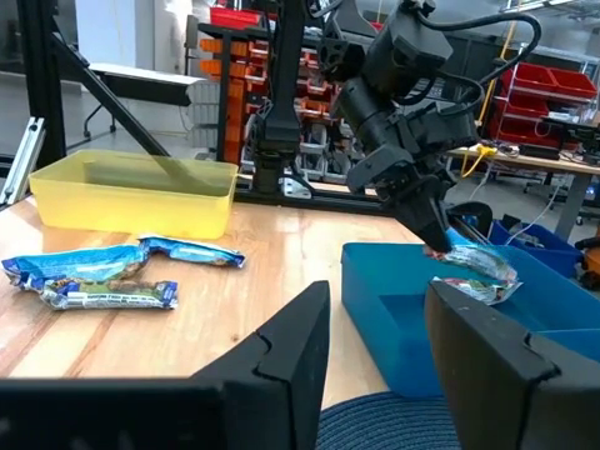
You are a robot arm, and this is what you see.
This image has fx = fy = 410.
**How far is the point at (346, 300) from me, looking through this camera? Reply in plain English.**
45.2 cm, roughly.

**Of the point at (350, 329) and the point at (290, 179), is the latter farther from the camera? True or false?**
true

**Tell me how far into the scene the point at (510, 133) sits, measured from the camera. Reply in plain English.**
About 311.7 cm from the camera.

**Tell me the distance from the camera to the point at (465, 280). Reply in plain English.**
50.1 cm.

